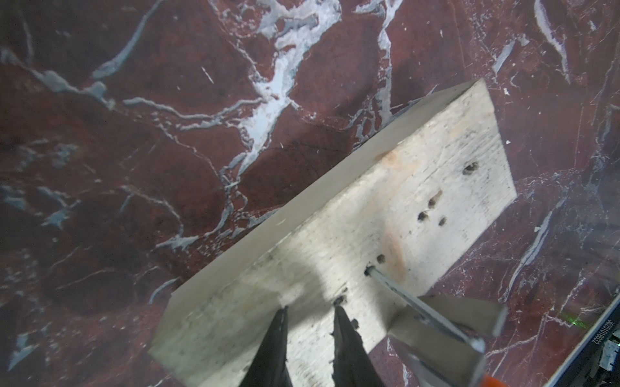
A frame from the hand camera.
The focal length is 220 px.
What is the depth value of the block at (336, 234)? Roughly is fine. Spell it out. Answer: One hundred millimetres.
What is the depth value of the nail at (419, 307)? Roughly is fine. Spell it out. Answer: Ninety-eight millimetres.
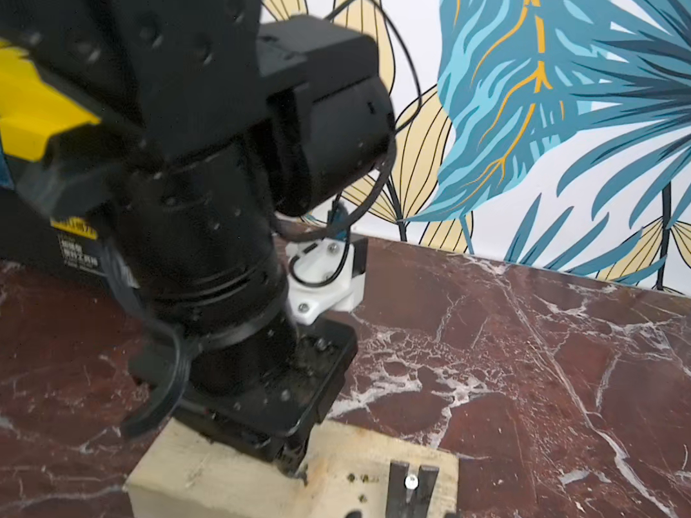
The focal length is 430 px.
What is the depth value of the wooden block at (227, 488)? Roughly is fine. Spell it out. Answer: Two hundred seventy millimetres.
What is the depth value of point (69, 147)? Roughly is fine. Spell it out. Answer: One hundred fifty-five millimetres.
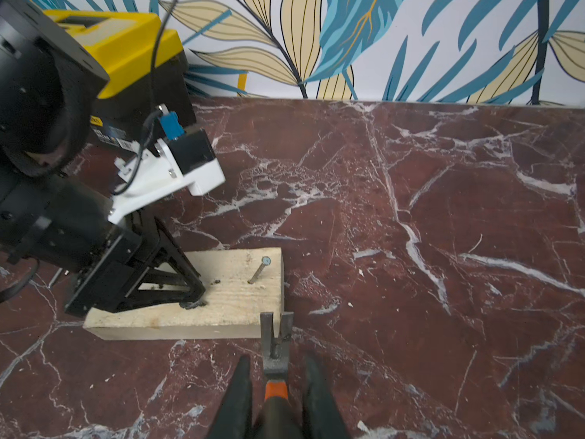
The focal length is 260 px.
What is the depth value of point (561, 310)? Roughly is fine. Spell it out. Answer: Two hundred eighty-one millimetres.
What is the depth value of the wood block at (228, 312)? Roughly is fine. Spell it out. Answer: Two hundred fifty-one millimetres.
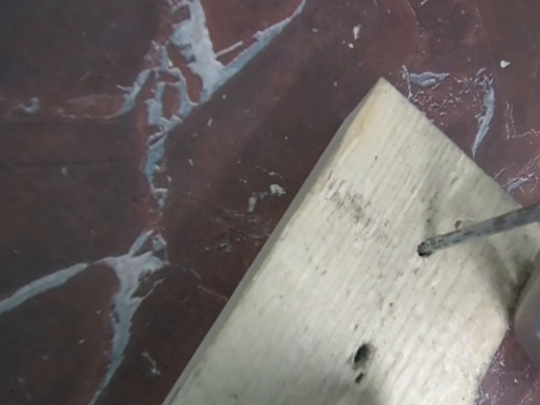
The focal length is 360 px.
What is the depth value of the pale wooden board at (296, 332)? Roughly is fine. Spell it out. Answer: Ninety-six millimetres.
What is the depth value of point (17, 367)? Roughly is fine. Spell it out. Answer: One hundred twenty-seven millimetres.
